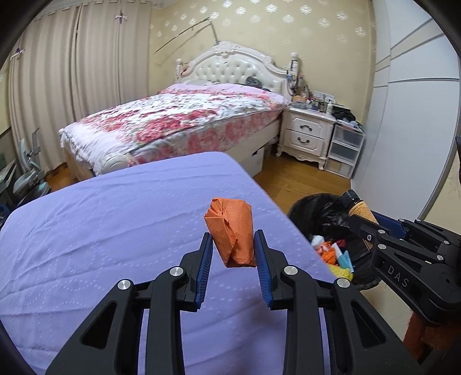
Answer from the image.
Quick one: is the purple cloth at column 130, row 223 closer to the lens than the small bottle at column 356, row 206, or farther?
Farther
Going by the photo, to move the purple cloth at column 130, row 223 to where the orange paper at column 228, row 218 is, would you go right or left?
Right
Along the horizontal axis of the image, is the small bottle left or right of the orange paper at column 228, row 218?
Right
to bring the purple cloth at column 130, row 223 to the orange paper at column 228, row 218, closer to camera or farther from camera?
Closer
